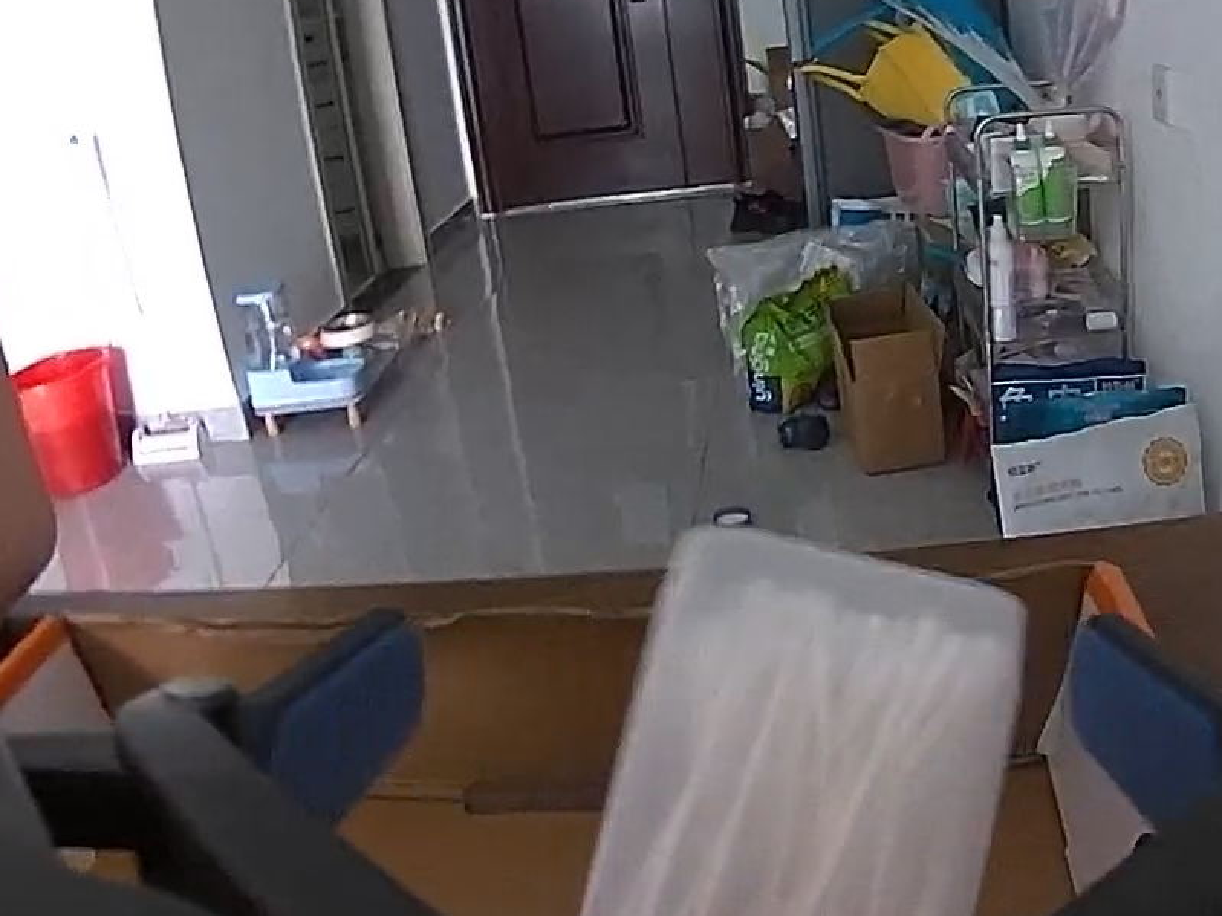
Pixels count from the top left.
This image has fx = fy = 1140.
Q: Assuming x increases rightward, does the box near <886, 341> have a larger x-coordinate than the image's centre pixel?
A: yes
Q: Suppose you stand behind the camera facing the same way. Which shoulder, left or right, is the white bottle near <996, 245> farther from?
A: left
